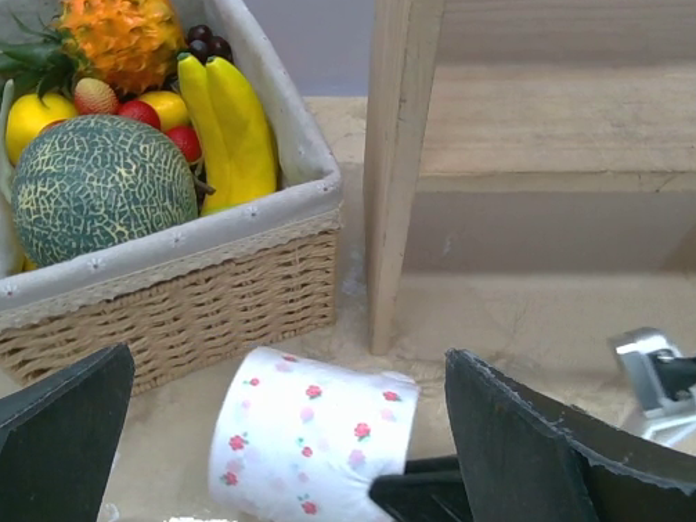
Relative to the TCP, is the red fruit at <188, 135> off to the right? No
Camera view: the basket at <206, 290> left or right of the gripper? left
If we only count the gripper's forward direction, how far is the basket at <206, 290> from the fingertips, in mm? 164
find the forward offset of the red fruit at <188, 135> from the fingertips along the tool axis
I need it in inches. 13.0
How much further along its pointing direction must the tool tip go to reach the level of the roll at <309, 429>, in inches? 2.5
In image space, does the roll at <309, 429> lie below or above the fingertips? Below
